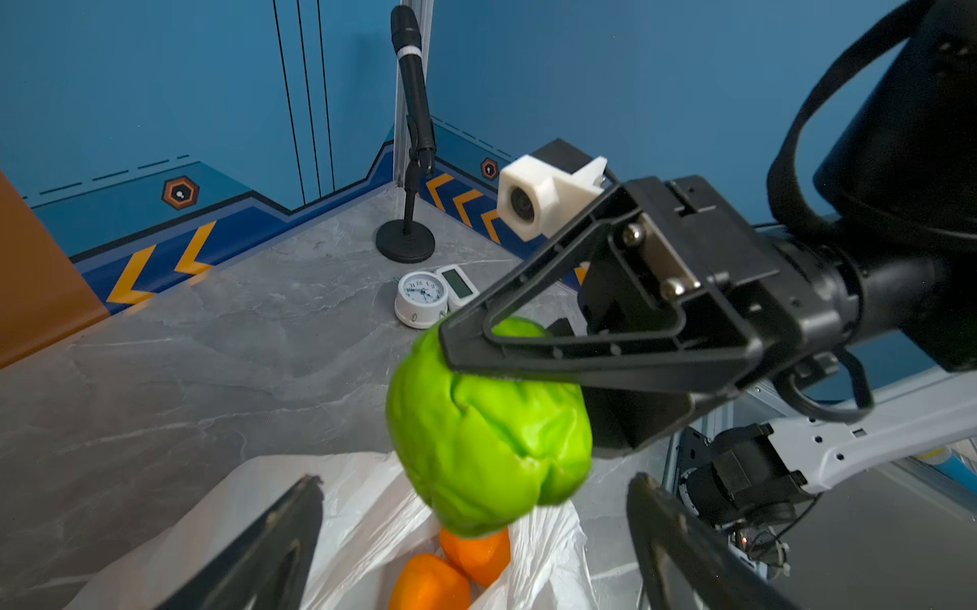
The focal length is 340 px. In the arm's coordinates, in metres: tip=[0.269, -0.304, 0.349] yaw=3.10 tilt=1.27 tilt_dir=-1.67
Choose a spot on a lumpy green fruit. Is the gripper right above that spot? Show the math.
Lumpy green fruit: at (491, 439)
Spot straight below the gripper: (473, 496)
Error right in the image ≈ 0.001 m
Error up in the image ≈ 0.007 m
Image right, in the arm's axes = (cos(yaw), sin(yaw)) = (cos(3.10), sin(3.10)) = (-0.999, 0.042)
Image up, in the arm's axes = (-sin(yaw), cos(yaw)) = (-0.042, -0.999)
Move = error right × image right + error up × image up = 0.001 × (-0.999, 0.042) + 0.007 × (-0.042, -0.999) = (-0.001, -0.007) m
Goal = tip + move = (0.269, -0.304) + (-0.001, -0.007) = (0.268, -0.311) m
Length of the move = √((-0.001)² + (-0.007)²) = 0.007 m
Lined up (within 0.02 m)? 0.007 < 0.02, so yes
